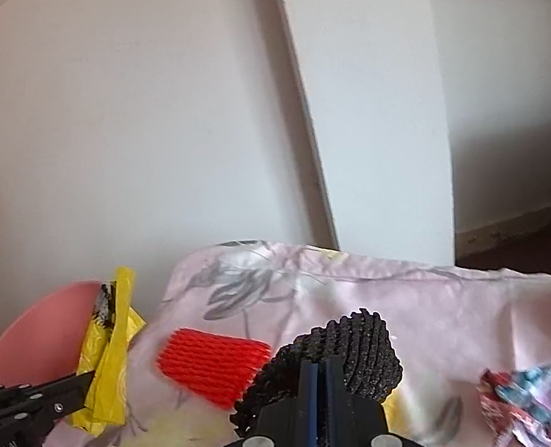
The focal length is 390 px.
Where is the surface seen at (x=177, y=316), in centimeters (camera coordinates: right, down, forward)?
(-10.8, 9.9, 40.5)

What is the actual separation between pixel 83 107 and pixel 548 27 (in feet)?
4.20

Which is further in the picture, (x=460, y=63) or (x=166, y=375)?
(x=460, y=63)

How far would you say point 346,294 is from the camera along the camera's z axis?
0.36m

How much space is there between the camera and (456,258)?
45.64 inches

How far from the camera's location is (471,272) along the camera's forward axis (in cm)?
32.3

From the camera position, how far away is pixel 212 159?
2.683ft

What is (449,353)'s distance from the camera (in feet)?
0.89

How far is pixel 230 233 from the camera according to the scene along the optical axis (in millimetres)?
896

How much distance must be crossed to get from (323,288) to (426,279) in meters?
0.10

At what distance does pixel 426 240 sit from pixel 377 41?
45.1cm

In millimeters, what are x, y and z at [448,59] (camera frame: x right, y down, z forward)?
(445, -456, 900)

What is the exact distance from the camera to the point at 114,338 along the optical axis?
0.20m

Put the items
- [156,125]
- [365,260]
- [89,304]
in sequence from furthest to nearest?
[156,125]
[89,304]
[365,260]

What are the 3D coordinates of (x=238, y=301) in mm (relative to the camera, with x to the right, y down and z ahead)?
(-40, 83, 411)

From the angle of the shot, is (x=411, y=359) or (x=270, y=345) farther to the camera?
(x=270, y=345)

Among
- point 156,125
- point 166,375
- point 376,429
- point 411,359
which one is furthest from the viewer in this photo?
point 156,125

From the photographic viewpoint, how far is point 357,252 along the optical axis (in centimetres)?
82.3

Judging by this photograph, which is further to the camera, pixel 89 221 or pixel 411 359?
pixel 89 221

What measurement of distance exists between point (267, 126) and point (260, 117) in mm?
25

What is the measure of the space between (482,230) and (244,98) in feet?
2.87

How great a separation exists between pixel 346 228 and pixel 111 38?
63.8 cm

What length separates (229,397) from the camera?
283mm
